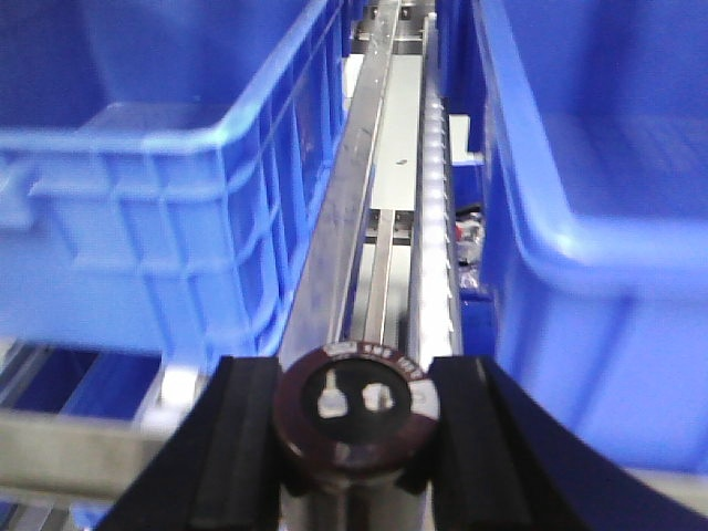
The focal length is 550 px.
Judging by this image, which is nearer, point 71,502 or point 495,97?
point 495,97

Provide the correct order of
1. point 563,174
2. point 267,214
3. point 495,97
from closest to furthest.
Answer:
point 495,97
point 267,214
point 563,174

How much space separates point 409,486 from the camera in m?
0.09

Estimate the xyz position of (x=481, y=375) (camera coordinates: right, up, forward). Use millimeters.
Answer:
(25, -23, 105)

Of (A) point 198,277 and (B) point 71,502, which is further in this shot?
(B) point 71,502

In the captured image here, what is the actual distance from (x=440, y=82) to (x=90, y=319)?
511mm

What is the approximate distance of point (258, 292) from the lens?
0.36m

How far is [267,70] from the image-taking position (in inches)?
12.92

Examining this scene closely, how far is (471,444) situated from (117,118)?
668 millimetres

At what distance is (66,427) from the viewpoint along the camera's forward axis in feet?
1.05

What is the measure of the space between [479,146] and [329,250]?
0.19 meters

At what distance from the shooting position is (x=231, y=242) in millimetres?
302

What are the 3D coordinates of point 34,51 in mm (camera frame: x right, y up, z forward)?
(-319, 203, 562)

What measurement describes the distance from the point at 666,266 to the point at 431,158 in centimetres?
42.2

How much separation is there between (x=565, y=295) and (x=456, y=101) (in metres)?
0.51

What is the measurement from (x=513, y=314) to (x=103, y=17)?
23.59 inches

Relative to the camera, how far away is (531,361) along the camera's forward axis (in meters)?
0.25

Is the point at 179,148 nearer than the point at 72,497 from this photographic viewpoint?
Yes

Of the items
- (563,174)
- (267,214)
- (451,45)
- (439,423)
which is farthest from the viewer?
(451,45)

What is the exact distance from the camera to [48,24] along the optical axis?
0.58 metres

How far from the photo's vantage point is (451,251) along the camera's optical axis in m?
0.47

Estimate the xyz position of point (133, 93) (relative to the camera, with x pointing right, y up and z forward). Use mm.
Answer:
(-269, 196, 687)

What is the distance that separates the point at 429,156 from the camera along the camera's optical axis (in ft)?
2.00
